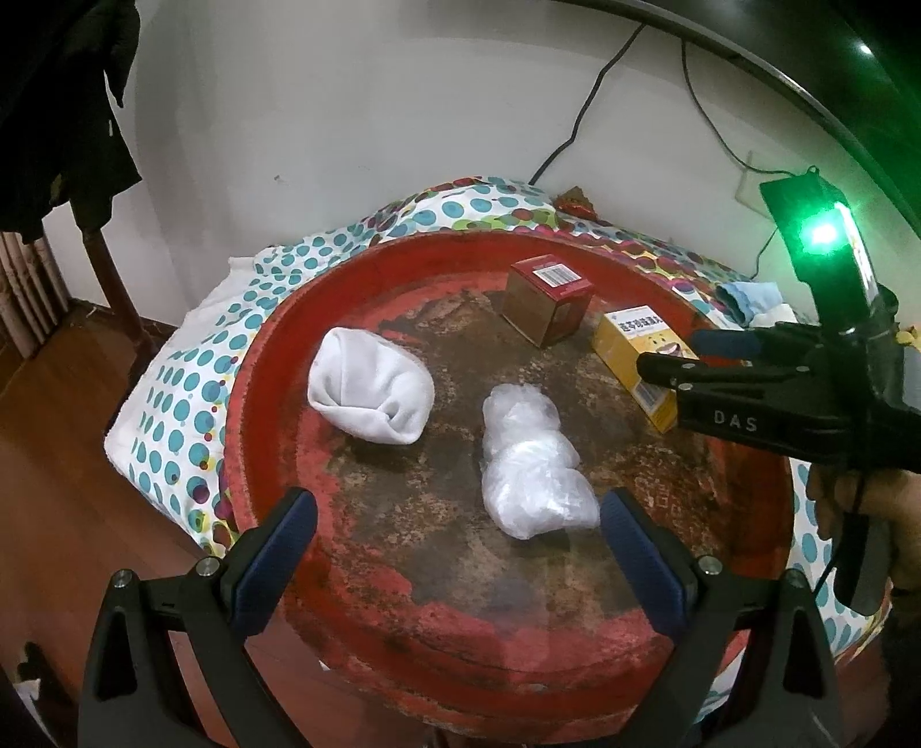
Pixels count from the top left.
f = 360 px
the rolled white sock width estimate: 2.3 inches
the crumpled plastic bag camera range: 5.4 inches
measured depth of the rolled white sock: 6.0 inches
